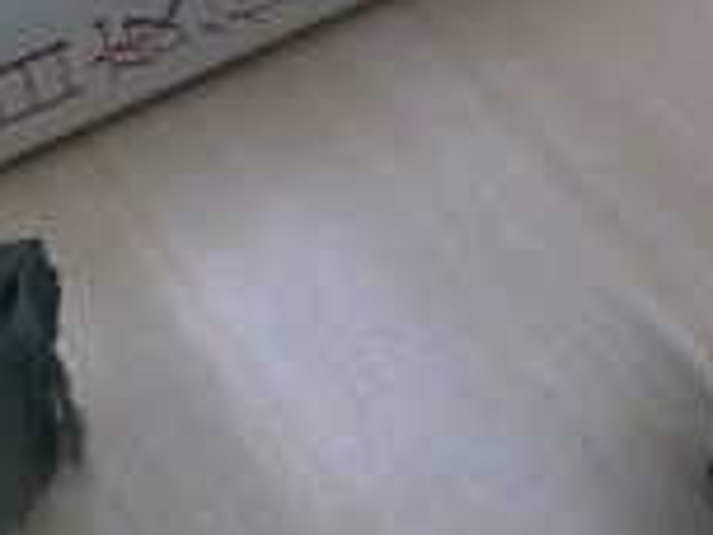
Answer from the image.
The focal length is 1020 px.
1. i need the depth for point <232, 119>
0.127 meters
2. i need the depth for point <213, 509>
0.102 meters
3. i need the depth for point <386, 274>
0.117 meters
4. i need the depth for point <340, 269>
0.117 meters
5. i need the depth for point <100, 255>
0.116 meters
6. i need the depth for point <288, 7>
0.123 meters
